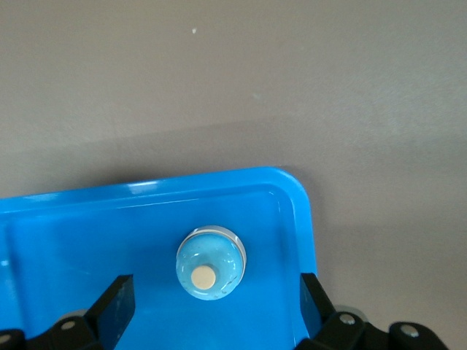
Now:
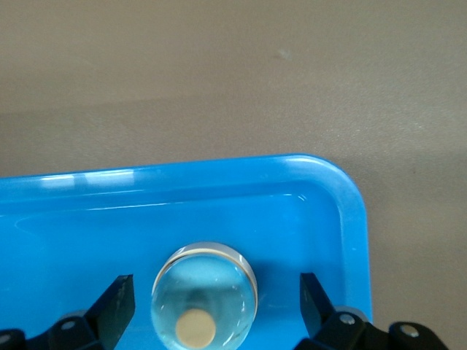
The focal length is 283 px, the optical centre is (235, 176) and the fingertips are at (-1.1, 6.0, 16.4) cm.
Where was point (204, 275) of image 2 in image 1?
[208, 246]
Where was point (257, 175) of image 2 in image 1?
[239, 181]
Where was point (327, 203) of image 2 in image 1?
[285, 198]
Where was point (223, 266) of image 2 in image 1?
[220, 240]
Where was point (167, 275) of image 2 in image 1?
[185, 247]
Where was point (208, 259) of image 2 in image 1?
[211, 236]
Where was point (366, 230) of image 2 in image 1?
[310, 214]
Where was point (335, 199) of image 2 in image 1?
[289, 195]
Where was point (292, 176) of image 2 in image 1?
[260, 181]
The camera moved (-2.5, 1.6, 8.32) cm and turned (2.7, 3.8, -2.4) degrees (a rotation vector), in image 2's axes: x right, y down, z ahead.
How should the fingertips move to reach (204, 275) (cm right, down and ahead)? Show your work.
In image 1: (208, 246)
Lens distortion: small
Without the rotation = (208, 246) rotated by (-2.7, -3.8, 2.4) degrees = (185, 259)
Parallax in x = 185 - 204 = -19 px
Pixels from centre = 185 - 235 = -50 px
Depth = (focal length · move right - pixels from centre · move ahead) / parallax = (283 · (-2.5) - (-50) · 8.32) / (-19) = (-707.5 - (-416)) / (-19) = -291.5 / (-19) = 15.3 cm
Right of the camera = (x - centre x) · depth / focal length = (204 - 235) · 15.3 / 283 = -1.7 cm
Down from the camera = (y - centre y) · depth / focal length = (275 - 176) · 15.3 / 283 = 5.4 cm
From the fingertips = (right, down, depth) - fingertips = (-1.7, 5.4, 15.3) - (-1.1, 6.0, 16.4) = (-0.6, -0.6, -1.1) cm
Between the fingers? yes
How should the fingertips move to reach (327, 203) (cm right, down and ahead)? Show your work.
In image 1: (285, 198)
Lens distortion: small
Without the rotation = (285, 198) rotated by (-2.7, -3.8, 2.4) degrees = (265, 213)
Parallax in x = 265 - 327 = -62 px
Pixels from centre = 265 - 235 = 30 px
Depth = (focal length · move right - pixels from centre · move ahead) / parallax = (283 · (-2.5) - 30 · 8.32) / (-62) = (-707.5 - 249.6) / (-62) = -957.1 / (-62) = 15.4 cm
Right of the camera = (x - centre x) · depth / focal length = (327 - 235) · 15.4 / 283 = 5.0 cm
Down from the camera = (y - centre y) · depth / focal length = (203 - 176) · 15.4 / 283 = 1.5 cm
From the fingertips = (right, down, depth) - fingertips = (5.0, 1.5, 15.4) - (-1.1, 6.0, 16.4) = (6.1, -4.5, -1.0) cm
Between the fingers? no
